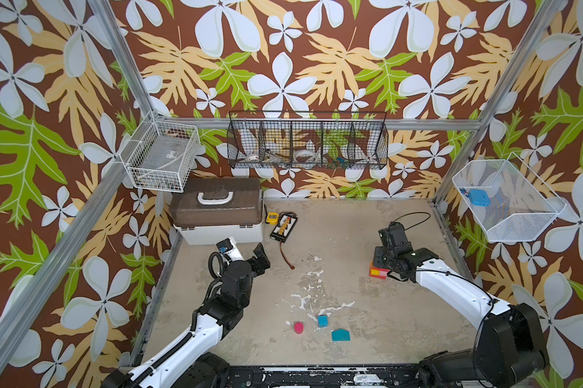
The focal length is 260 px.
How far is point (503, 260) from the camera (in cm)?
86.1
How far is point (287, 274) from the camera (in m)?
0.986
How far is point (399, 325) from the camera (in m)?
0.868
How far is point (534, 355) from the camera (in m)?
0.441
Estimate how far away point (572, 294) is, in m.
0.636
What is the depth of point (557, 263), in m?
0.675
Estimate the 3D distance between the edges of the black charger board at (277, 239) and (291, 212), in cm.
15.0
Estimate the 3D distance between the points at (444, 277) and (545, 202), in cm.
42.4
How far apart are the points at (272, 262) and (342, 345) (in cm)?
39.1
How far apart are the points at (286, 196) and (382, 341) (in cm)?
75.0
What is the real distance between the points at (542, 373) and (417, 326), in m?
0.323
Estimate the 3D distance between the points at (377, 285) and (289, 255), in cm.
35.3
